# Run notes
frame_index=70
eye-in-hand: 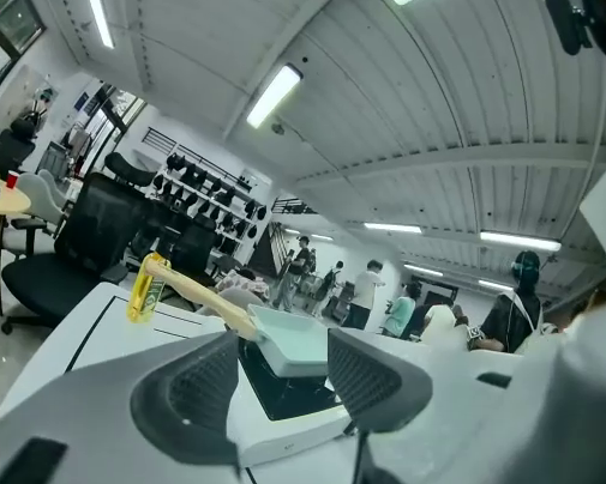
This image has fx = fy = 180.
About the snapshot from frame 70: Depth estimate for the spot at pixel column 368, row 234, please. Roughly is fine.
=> I'd say 4.8 m.
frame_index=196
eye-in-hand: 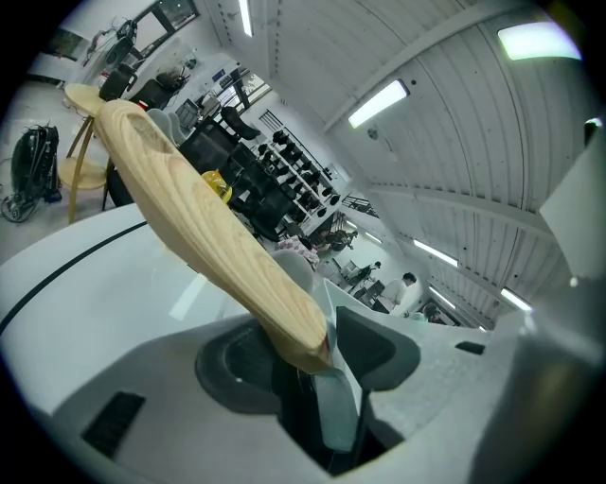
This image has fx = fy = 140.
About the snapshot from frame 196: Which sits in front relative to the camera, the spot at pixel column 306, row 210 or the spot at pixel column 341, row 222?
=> Pretty sure it's the spot at pixel column 306, row 210.
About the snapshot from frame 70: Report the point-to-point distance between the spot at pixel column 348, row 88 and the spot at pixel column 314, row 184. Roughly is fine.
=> Somewhere around 2.0 m.
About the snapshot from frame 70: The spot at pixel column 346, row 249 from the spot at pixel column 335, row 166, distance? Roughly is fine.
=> My estimate is 2.8 m.
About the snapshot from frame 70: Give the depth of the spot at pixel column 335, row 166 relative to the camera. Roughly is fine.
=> 2.9 m.
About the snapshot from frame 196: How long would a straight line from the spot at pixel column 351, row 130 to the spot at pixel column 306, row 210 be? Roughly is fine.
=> Roughly 1.9 m in a straight line.
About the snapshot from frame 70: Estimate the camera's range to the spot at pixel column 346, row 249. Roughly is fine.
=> I'd say 5.1 m.
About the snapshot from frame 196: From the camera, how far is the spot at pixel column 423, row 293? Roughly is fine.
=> Depth: 3.7 m.
